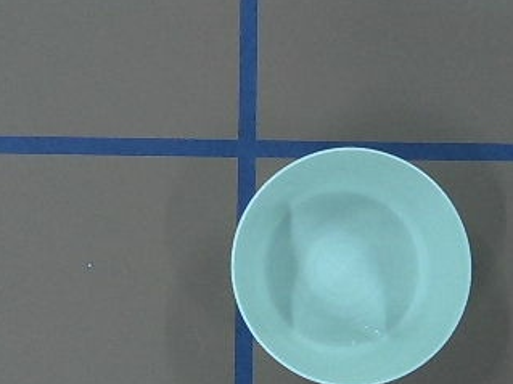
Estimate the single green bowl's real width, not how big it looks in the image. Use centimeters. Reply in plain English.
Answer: To fit around the single green bowl, the fingers should spread 12.1 cm.
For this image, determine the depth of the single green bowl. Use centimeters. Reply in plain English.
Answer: Looking through the camera, the single green bowl is about 41.6 cm away.
